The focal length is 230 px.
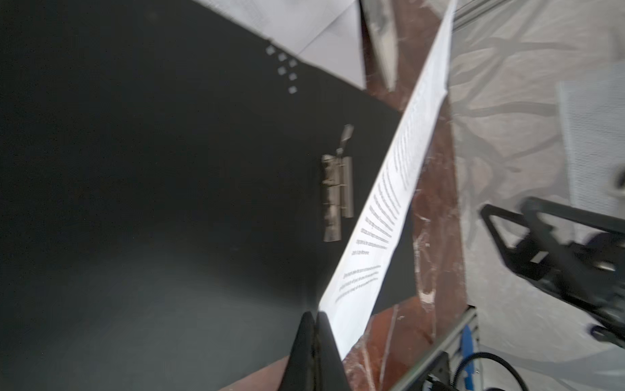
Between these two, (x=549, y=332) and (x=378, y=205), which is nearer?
(x=378, y=205)

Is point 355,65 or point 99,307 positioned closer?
point 99,307

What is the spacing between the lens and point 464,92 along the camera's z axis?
23.93 inches

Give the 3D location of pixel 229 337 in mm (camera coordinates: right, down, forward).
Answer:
(-72, 115, 198)

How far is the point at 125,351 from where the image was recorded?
154 millimetres

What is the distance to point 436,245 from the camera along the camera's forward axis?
18.94 inches

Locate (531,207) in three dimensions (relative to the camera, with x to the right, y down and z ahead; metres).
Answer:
(0.191, 0.010, 0.195)

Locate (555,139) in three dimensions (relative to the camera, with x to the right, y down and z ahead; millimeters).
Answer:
(527, -114, 484)

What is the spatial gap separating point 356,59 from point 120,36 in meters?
0.28

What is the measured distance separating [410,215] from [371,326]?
7.63 inches

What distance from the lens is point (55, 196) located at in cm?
13.9

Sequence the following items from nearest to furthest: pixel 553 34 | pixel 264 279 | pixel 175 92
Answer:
pixel 175 92
pixel 264 279
pixel 553 34

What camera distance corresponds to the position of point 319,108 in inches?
11.10

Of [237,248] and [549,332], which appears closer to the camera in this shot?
[237,248]

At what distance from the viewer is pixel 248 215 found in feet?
0.71

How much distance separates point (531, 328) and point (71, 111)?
82.4 centimetres

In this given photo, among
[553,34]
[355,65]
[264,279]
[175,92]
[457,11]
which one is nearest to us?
[175,92]

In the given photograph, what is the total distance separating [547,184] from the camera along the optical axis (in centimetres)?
49.3

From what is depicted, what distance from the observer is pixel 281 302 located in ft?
0.76

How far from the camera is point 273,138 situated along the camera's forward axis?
23.7 cm

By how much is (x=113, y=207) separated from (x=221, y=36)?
162 millimetres

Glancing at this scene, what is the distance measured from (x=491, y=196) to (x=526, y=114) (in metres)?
0.19

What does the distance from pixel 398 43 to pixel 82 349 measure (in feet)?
1.82
